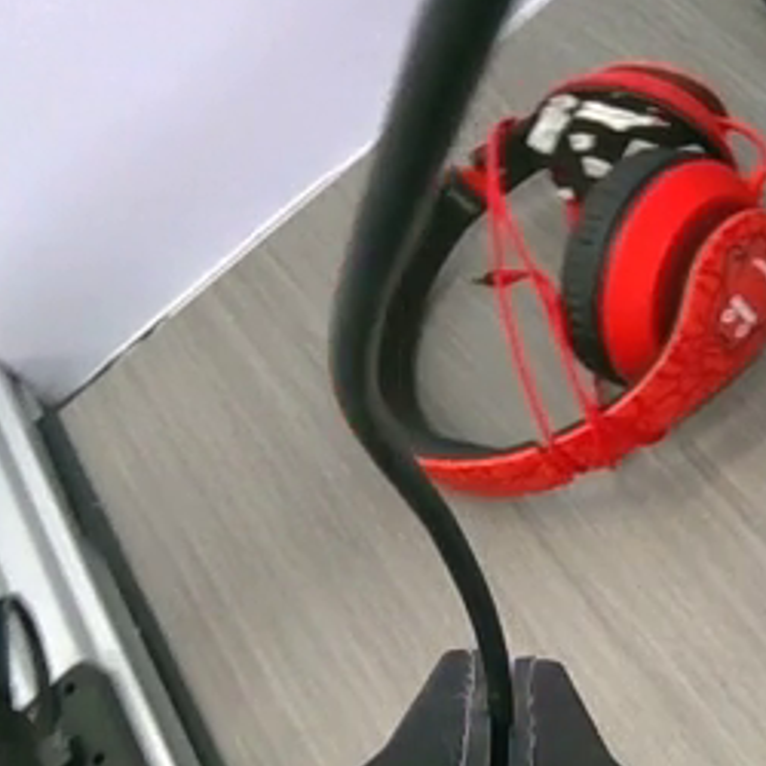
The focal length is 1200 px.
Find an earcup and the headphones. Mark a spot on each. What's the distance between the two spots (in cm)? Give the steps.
Earcup: pixel (651, 216), depth ≈ 41.5 cm
Headphones: pixel (663, 301), depth ≈ 42.0 cm
Offset across the image ≈ 2.9 cm
Depth offset = 42.0 − 41.5 = 0.5 cm
Straight-line distance = √(offset across the image² + depth offset²) = √(2.9² + 0.5²) = 2.9 cm
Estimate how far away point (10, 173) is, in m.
0.585
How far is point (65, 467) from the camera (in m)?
0.618
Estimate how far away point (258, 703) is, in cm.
50.2
